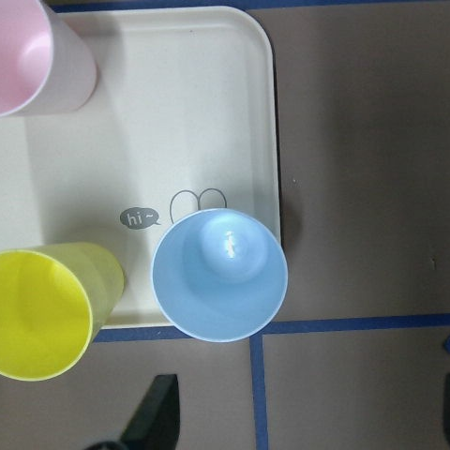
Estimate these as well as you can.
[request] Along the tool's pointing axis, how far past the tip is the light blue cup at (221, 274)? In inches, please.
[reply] about 5.6 inches
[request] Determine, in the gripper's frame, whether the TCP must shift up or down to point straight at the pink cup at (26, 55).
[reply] up
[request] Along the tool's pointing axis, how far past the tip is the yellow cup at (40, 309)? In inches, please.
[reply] about 4.7 inches
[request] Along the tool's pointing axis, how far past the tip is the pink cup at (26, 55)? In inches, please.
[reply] about 5.1 inches
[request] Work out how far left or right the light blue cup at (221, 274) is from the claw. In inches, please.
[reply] 2.1 inches left
